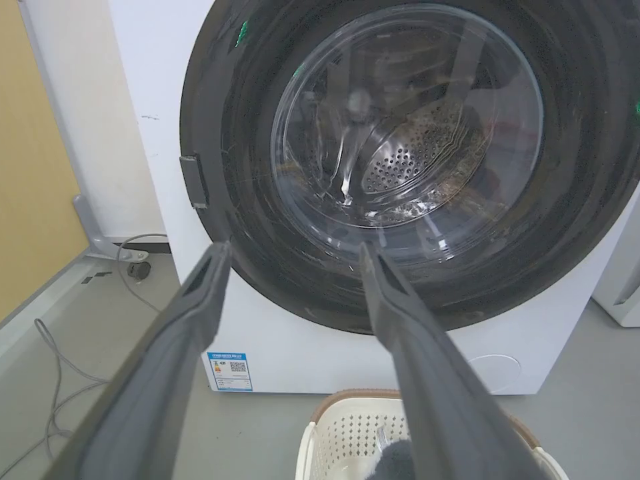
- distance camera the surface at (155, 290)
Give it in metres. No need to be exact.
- roughly 0.93 m
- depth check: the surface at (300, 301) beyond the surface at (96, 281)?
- no
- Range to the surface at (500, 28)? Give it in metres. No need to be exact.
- roughly 0.31 m
